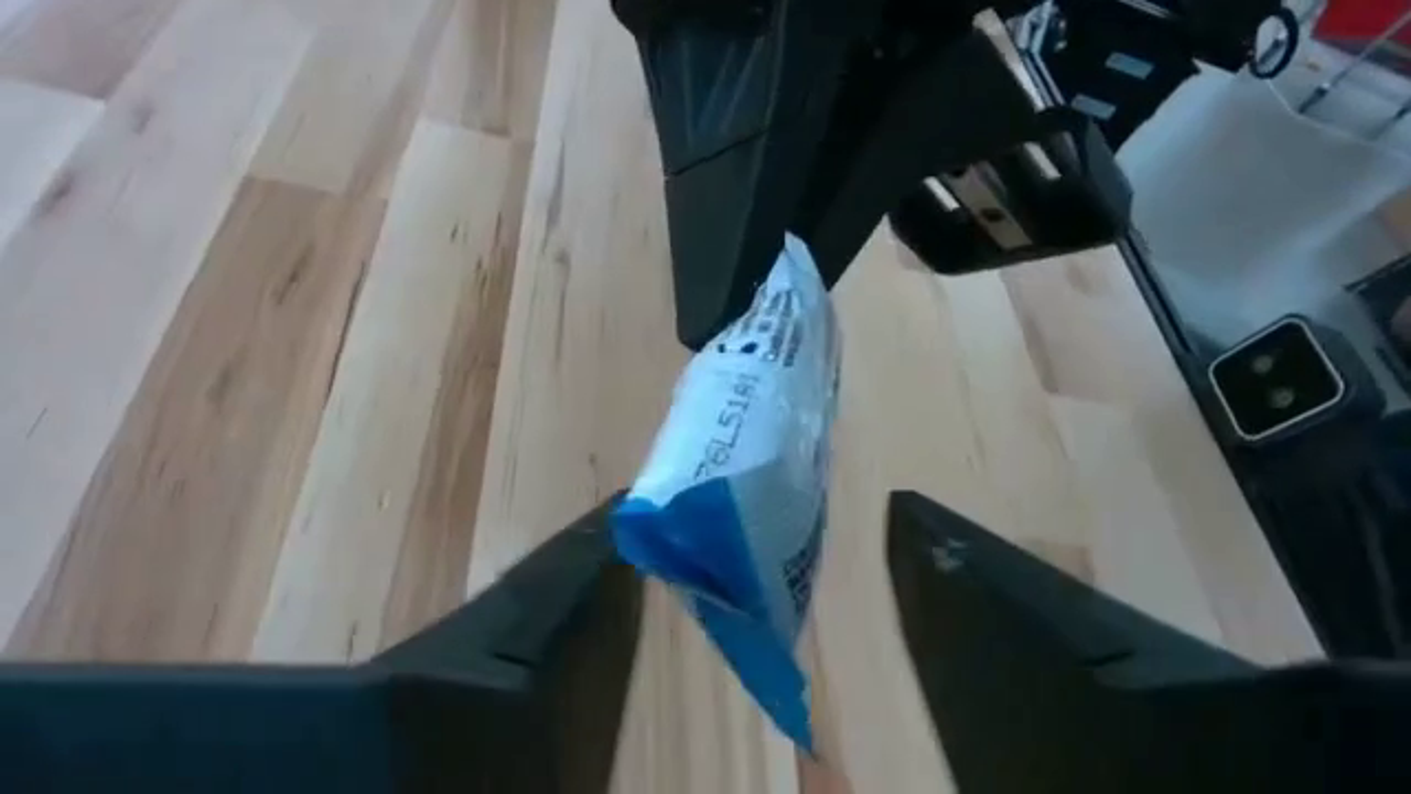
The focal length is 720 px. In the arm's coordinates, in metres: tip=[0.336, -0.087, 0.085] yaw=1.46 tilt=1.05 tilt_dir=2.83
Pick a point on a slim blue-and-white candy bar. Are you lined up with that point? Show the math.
Slim blue-and-white candy bar: pixel (752, 451)
Spot straight below the gripper: (775, 527)
Gap right in the image: about -0.014 m
Gap up in the image: about -0.007 m, after correcting for the viewing angle (in raw pixels, the point is above the landing spot)
Image right, in the arm's axes = (cos(yaw), sin(yaw)) = (cos(1.46), sin(1.46)) = (0.111, 0.994)
Image up, in the arm's axes = (-sin(yaw), cos(yaw)) = (-0.994, 0.111)
Move = gap right * image right + gap up * image up = -0.014 * (0.111, 0.994) + (-0.007) * (-0.994, 0.111) = (0.005, -0.015) m
Target = tip + move = (0.336, -0.087) + (0.005, -0.015) = (0.341, -0.102) m
Length of the move = sqrt(0.005^2 + (-0.015)^2) = 0.016 m
Lined up (within 0.02 m)? 0.016 < 0.02, so yes
